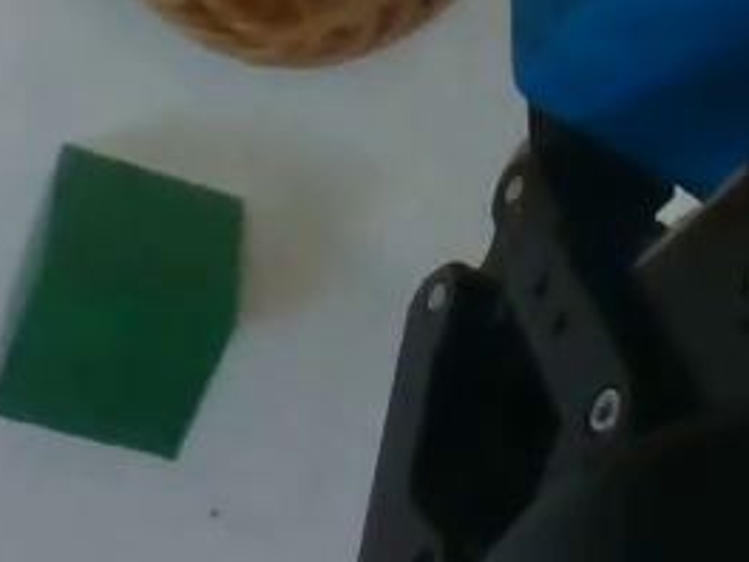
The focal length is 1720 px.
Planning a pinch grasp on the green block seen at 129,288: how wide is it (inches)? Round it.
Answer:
~2 inches
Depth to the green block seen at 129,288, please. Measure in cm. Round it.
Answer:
~41 centimeters
